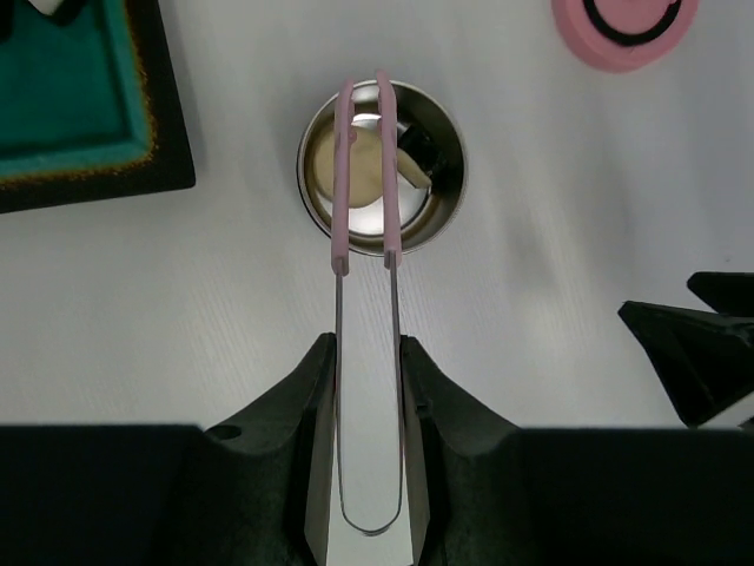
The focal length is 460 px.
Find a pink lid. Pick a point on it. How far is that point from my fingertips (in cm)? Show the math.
Where the fingertips would meet: pixel (372, 347), depth ≈ 14.9 cm
Pink lid: pixel (616, 35), depth ≈ 37.1 cm
Forward = object depth − fingertip depth = 37.1 − 14.9 = 22.2 cm
Right of the fingertips ≈ 19.6 cm
Down from the fingertips ≈ -22.4 cm
Total distance = √(forward² + right² + down²) = √(22.2² + 19.6² + (-22.4)²) = 37.1 cm
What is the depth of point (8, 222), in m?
0.336
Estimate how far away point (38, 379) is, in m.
0.353
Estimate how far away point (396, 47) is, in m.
0.362
